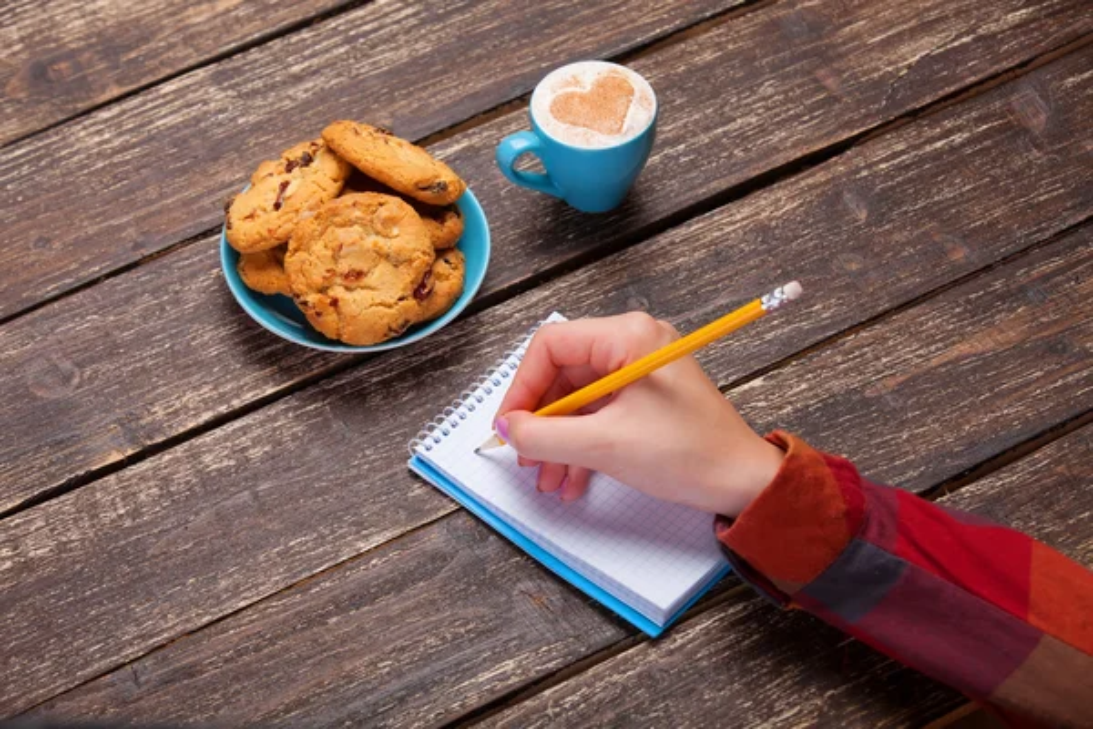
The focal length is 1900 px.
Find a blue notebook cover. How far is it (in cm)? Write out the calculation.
Position in the image: (551, 558)
Opposite edges: (408, 463), (674, 620)
Size in the image = √((674 − 408)² + (620 − 463)²) = 309 px
Actual size ≈ 14.3 cm
Depth = focal length × actual size ÷ size in the image = 1900 × 14.3 ÷ 309 = 87.9 cm
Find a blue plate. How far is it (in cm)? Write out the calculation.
Position in the image: (306, 336)
Opposite edges: (250, 316), (489, 263)
Size in the image = √((489 − 250)² + (316 − 263)²) = 245 px
Actual size ≈ 12.1 cm
Depth = focal length × actual size ÷ size in the image = 1900 × 12.1 ÷ 245 = 93.8 cm
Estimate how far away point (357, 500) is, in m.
0.894
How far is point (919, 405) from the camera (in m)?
0.910
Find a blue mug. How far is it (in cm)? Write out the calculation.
Position in the image: (574, 161)
Opposite edges: (498, 157), (651, 150)
Size in the image = √((651 − 498)² + (157 − 150)²) = 153 px
Actual size ≈ 7.6 cm
Depth = focal length × actual size ÷ size in the image = 1900 × 7.6 ÷ 153 = 94.4 cm
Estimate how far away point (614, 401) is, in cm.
84.4
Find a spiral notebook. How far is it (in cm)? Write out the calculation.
Position in the image: (582, 529)
Opposite edges: (432, 423), (698, 595)
Size in the image = √((698 − 432)² + (595 − 423)²) = 317 px
Actual size ≈ 14.5 cm
Depth = focal length × actual size ÷ size in the image = 1900 × 14.5 ÷ 317 = 86.9 cm
